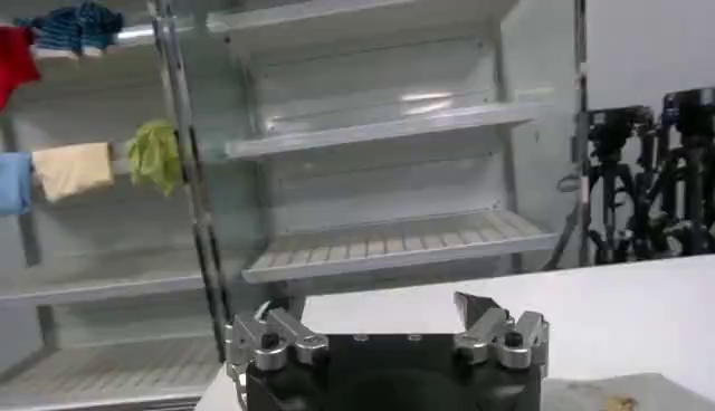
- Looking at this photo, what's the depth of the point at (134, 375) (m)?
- I'd say 1.248m.
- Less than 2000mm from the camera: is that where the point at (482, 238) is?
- Yes.
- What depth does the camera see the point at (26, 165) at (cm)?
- Around 105.4cm.
